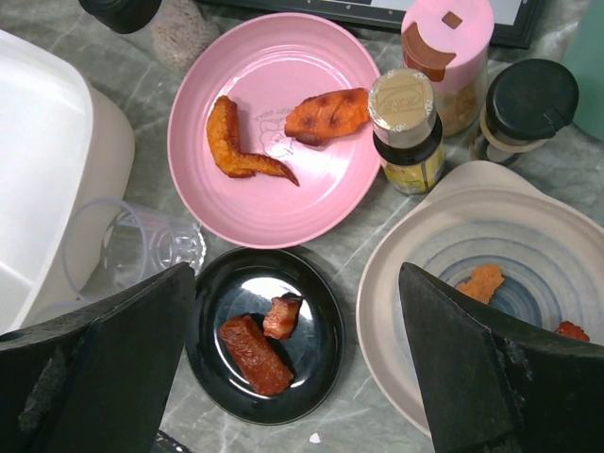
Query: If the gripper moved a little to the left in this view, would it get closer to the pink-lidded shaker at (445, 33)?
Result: no
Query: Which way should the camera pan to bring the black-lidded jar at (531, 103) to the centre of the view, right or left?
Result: right
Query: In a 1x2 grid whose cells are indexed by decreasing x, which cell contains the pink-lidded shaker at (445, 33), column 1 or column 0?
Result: column 0
